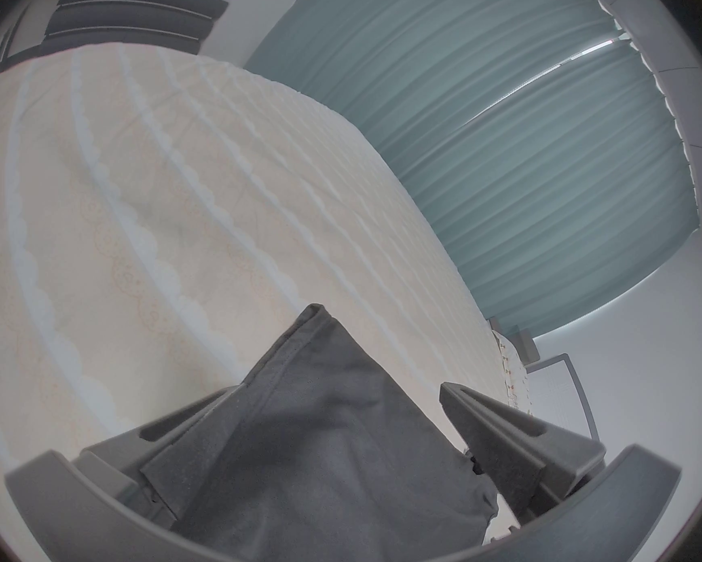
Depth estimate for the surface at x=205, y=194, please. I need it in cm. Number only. 15.4
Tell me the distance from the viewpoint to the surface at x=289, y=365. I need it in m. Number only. 0.145
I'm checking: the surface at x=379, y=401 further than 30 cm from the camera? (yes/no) no
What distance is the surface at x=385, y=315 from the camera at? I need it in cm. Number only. 28.6
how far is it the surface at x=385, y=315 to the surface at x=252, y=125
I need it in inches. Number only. 13.8
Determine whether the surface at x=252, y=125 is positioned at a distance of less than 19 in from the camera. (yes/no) yes
